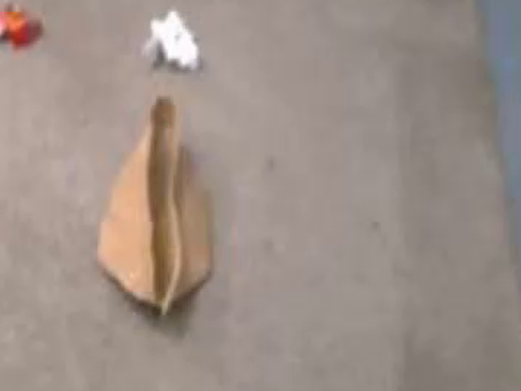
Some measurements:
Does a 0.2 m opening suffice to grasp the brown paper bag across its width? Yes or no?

yes

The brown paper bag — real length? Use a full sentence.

Measured along its longest side, the brown paper bag is about 0.185 m.

